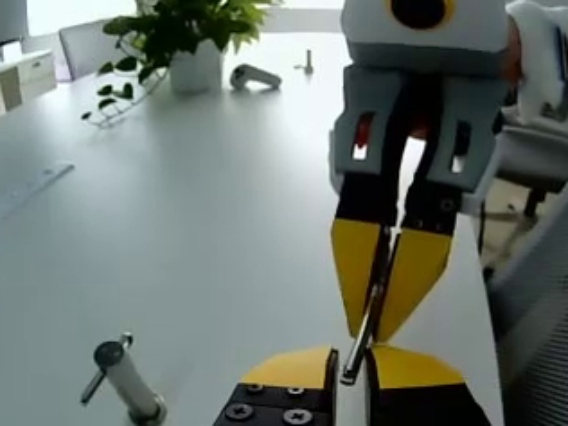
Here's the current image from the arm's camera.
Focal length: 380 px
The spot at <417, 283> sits 13.6 centimeters from the camera.
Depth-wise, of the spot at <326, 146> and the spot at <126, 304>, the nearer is the spot at <126, 304>.
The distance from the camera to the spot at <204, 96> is 82.1 centimeters.
